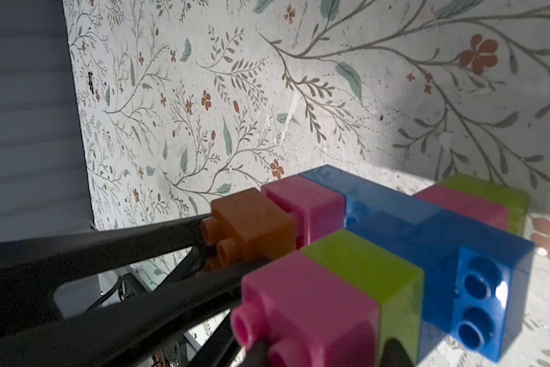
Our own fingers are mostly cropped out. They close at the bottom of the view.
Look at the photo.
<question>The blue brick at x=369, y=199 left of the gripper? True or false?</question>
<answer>false</answer>
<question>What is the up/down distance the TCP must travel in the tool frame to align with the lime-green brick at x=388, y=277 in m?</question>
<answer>up by 0.012</answer>
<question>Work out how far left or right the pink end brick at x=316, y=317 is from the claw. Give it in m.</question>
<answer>left by 0.004</answer>
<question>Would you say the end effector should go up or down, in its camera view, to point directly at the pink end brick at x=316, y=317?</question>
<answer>up</answer>
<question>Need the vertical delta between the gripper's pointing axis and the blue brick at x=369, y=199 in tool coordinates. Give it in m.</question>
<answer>up by 0.004</answer>
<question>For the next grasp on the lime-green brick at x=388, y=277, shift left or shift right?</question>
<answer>right</answer>
